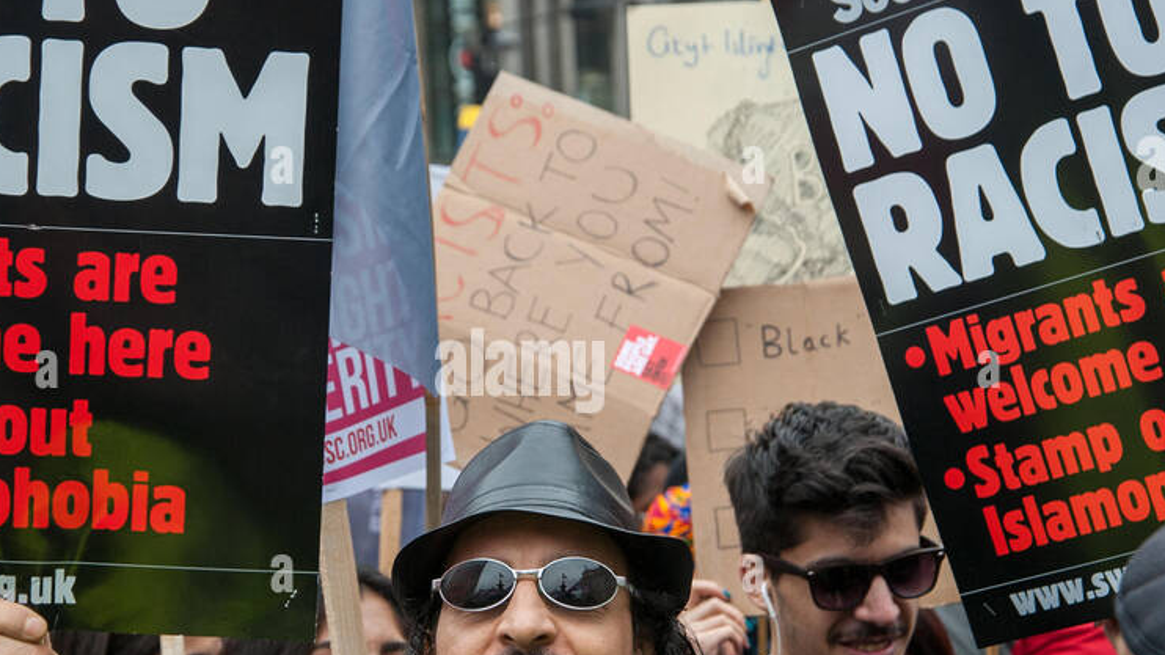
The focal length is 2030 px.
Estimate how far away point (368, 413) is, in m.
4.76
